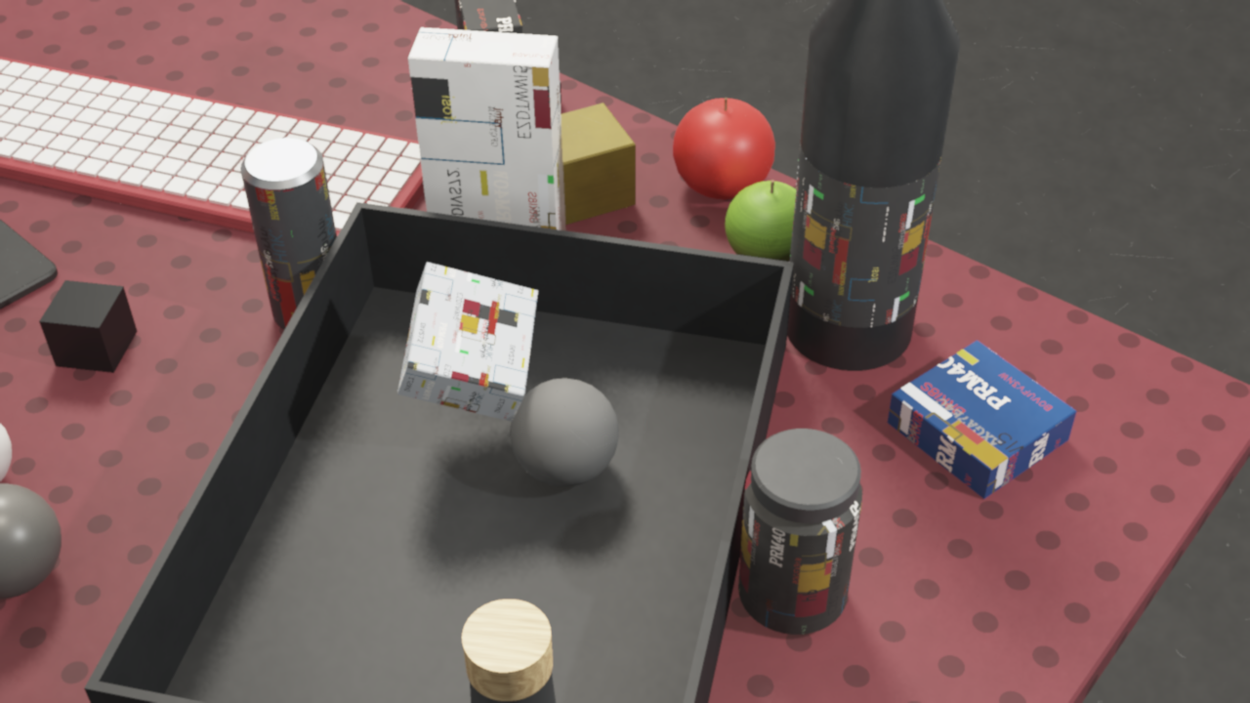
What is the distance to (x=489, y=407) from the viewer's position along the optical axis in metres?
0.939

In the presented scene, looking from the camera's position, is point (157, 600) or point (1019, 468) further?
point (1019, 468)

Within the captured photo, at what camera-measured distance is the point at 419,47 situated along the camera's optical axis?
3.321 ft

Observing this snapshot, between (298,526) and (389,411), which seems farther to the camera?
(389,411)

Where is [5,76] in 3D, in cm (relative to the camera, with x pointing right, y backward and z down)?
(-50.8, -127.5, -22.6)

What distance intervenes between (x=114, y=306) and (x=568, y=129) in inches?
13.60

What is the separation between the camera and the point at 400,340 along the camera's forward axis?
1065 millimetres

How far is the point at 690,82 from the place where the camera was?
7.766 ft

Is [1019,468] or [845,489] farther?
[1019,468]

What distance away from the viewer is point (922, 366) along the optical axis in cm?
104.7

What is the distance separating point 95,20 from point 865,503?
83.3cm

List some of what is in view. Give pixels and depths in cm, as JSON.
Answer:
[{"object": "keyboard", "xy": [178, 146], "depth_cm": 120.4}]

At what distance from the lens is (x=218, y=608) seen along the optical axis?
2.961 feet

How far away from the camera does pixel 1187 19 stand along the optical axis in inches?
97.85

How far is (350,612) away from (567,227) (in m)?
0.372

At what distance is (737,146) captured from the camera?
112.9 centimetres

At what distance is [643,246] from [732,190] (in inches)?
5.93

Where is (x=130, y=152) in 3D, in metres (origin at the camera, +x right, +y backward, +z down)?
(-0.381, -1.199, -0.153)
